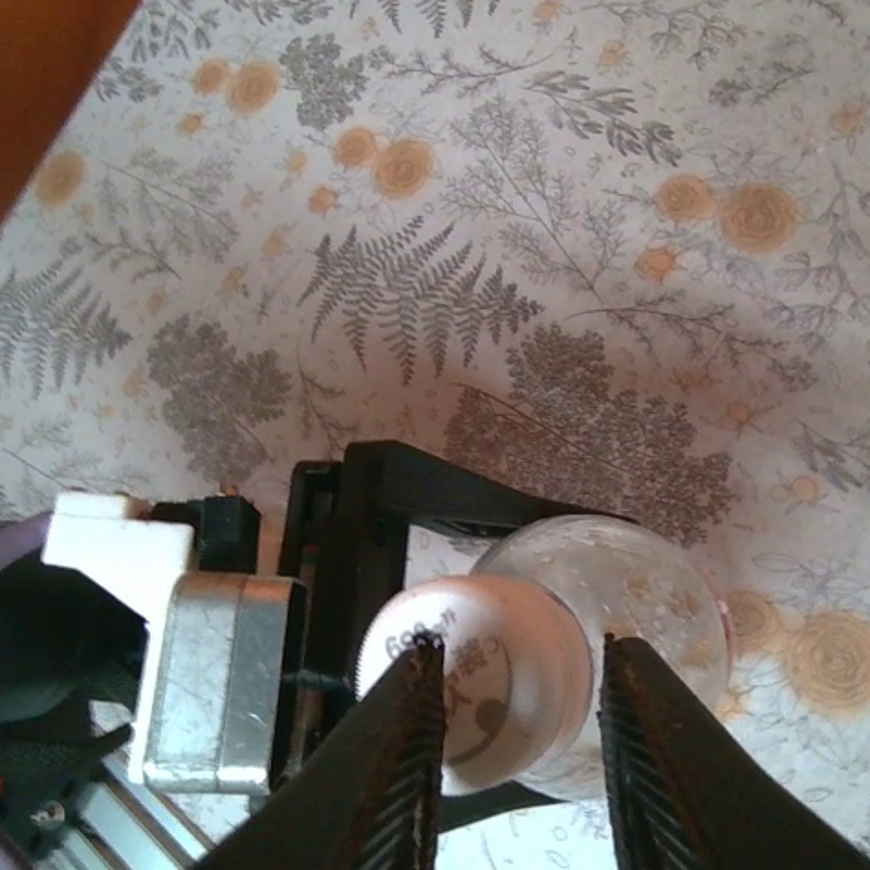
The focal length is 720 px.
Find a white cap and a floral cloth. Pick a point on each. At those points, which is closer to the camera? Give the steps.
White cap: pixel (519, 669), depth ≈ 9.7 cm
Floral cloth: pixel (718, 266), depth ≈ 36.8 cm
Comparison: 9.7 < 36.8
Closer: white cap
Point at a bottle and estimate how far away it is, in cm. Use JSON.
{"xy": [522, 623], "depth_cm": 10.1}
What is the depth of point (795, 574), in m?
0.327
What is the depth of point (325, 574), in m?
0.214
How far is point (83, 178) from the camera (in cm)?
52.7
